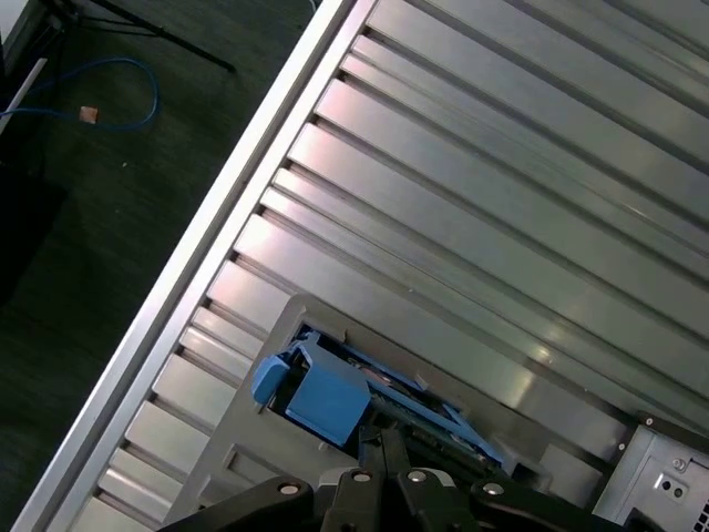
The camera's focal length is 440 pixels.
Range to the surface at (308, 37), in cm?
33.3 cm
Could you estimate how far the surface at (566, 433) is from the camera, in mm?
326 mm
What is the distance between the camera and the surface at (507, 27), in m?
0.335 m
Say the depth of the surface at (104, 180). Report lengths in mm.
1167 mm
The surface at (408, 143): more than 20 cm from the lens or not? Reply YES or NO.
YES
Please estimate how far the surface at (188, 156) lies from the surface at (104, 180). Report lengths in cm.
23.5 cm
